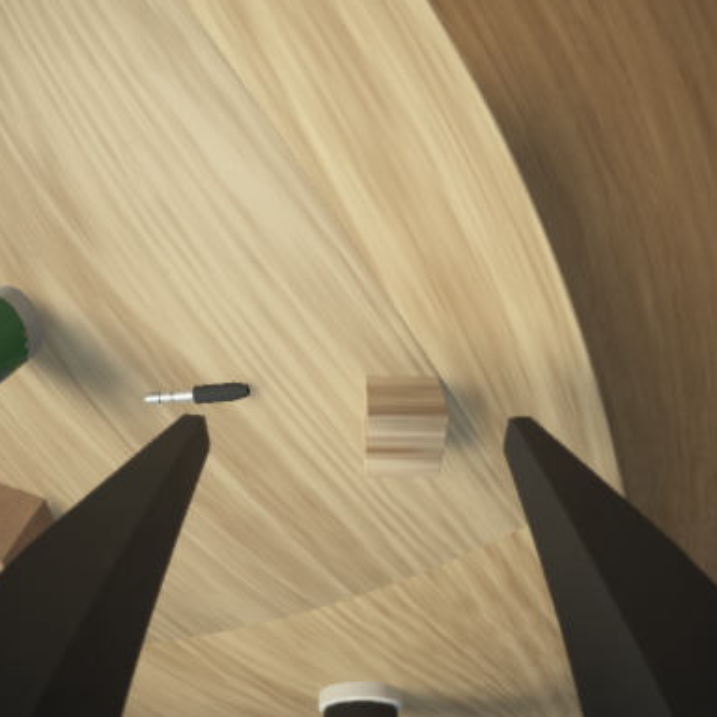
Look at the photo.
hmm, the plug... left of my hand or right?

left

Check: the block at (404, 426) lies to the left of the end effector?

No.

What's the depth to the plug in meters? Just the number.

0.217

